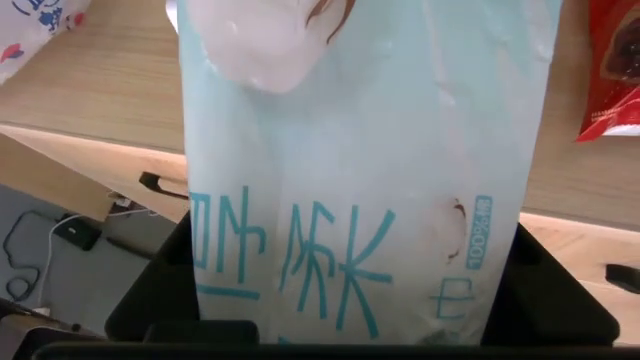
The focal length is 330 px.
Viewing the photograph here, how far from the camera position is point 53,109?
298 millimetres

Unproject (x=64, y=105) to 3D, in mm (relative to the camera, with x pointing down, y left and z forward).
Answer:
(-70, 232, 298)

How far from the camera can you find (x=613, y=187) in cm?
19.7

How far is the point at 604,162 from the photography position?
20.4 centimetres

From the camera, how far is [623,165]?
0.661ft

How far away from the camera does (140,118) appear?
0.274m

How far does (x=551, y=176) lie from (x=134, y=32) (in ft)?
1.226

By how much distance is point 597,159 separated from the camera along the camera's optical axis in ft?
0.675

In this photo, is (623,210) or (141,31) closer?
(623,210)

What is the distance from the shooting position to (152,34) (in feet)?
1.021

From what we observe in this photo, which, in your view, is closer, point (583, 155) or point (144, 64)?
point (583, 155)

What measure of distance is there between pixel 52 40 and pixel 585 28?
0.484 meters

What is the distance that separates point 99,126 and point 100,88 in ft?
0.139

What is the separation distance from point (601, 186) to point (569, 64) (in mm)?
100

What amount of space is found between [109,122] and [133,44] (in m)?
0.087

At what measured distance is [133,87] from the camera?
288 millimetres

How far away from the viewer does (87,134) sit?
0.279 m

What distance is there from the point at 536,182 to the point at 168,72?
298 mm

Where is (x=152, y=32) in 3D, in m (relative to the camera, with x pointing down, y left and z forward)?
(-0.143, 0.159, 0.313)

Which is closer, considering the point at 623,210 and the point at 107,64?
the point at 623,210

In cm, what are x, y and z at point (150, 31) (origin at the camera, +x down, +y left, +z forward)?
(-14.5, 16.2, 31.4)
